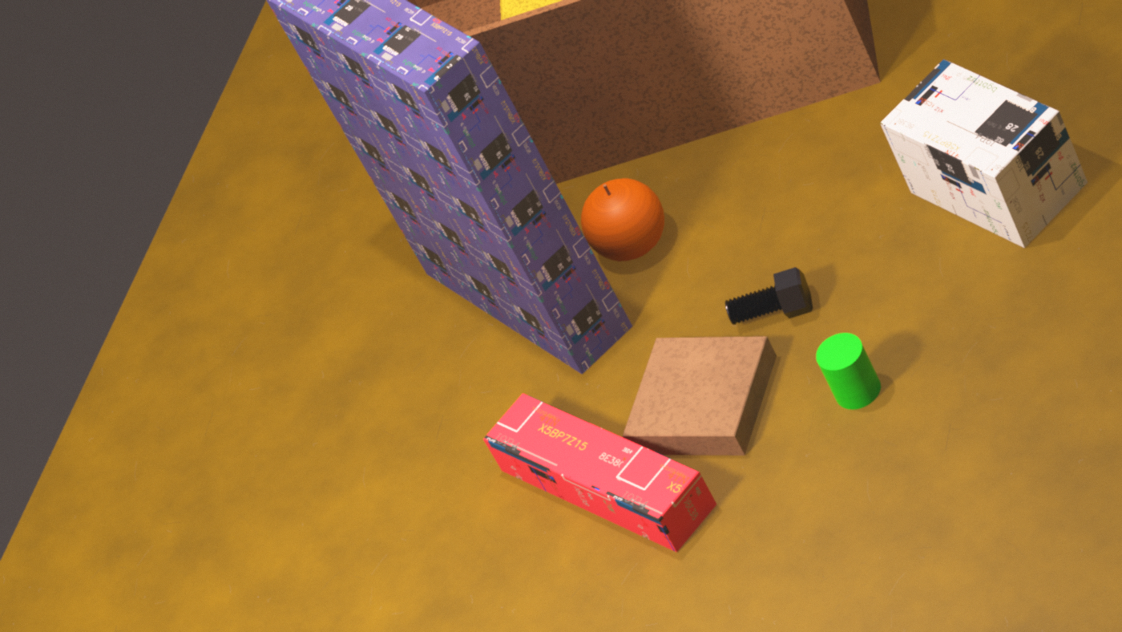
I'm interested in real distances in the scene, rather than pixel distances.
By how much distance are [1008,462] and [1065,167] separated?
24.8 centimetres

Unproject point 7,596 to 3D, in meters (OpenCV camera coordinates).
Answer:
(-0.421, 0.213, 3.026)

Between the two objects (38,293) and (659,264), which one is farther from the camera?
(38,293)

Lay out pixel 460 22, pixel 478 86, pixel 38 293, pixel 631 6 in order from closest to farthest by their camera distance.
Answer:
1. pixel 478 86
2. pixel 631 6
3. pixel 460 22
4. pixel 38 293

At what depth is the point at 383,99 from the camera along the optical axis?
2836mm

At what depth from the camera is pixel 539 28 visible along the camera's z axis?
2989mm

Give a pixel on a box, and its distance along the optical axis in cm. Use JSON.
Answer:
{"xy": [984, 152], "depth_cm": 284.3}

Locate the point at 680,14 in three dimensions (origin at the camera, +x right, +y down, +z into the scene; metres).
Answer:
(0.089, -0.226, 2.987)

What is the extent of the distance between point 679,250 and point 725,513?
271 mm

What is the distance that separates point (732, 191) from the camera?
9.933 ft

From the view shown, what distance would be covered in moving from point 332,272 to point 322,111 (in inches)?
7.45

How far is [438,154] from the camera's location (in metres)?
2.828

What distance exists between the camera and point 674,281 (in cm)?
298.6

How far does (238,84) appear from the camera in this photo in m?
3.330

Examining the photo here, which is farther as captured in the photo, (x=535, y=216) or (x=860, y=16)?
(x=860, y=16)

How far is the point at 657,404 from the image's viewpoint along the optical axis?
9.432 ft

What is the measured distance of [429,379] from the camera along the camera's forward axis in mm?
3013

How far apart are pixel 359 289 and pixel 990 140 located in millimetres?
543
